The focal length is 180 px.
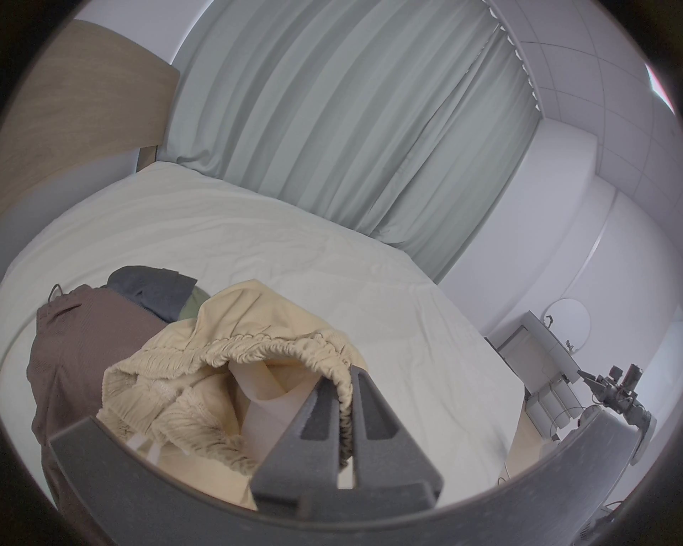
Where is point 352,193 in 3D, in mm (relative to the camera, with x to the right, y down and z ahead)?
(76, -558, 1225)

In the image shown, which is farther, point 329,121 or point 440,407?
point 329,121

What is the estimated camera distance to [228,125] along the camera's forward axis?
699mm

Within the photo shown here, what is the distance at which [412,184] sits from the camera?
1.285m

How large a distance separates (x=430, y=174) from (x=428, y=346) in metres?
1.284

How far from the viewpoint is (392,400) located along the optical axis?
326 mm

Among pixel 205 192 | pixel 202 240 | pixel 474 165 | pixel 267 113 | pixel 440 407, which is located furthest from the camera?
pixel 474 165

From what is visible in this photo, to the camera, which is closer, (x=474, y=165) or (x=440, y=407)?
(x=440, y=407)

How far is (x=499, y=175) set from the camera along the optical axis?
4.644ft

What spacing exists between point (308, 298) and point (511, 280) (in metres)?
2.248

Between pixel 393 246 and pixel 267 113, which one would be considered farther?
pixel 393 246

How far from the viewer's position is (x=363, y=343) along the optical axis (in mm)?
425

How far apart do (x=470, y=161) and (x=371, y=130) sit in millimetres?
990

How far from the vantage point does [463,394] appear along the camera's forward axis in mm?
429

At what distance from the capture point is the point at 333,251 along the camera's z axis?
0.807m

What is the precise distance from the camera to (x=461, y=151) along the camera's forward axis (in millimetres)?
1165

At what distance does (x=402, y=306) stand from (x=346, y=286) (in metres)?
0.263

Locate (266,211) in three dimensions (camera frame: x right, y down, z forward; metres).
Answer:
(-0.347, -0.287, 0.792)

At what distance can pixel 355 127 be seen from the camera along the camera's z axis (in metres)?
0.915

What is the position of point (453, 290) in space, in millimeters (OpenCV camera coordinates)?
(1337, 206, 2003)

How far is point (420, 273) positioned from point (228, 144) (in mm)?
1542

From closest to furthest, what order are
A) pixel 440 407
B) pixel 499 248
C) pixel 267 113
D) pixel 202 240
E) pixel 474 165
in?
pixel 440 407, pixel 202 240, pixel 267 113, pixel 474 165, pixel 499 248

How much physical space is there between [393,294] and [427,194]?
3.438 ft
